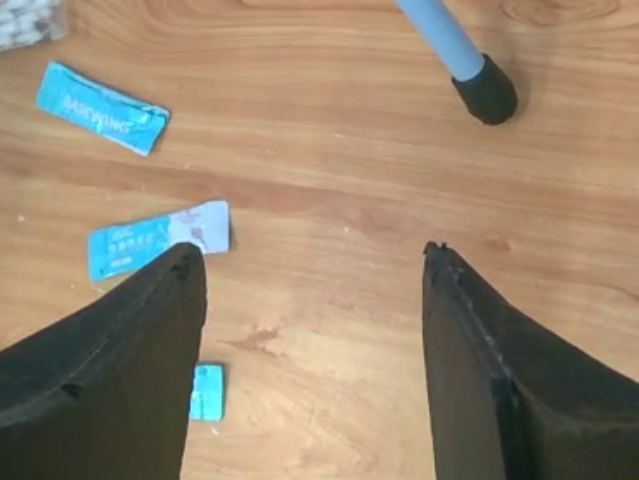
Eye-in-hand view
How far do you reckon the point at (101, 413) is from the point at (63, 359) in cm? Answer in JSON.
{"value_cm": 0.8}

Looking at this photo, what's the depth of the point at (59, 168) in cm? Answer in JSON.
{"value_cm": 37.1}

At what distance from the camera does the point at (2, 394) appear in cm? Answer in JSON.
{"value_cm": 7.9}

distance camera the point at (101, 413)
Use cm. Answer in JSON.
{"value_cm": 9.0}

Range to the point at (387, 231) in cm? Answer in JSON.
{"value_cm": 31.3}

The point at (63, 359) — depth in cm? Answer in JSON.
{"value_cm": 9.1}

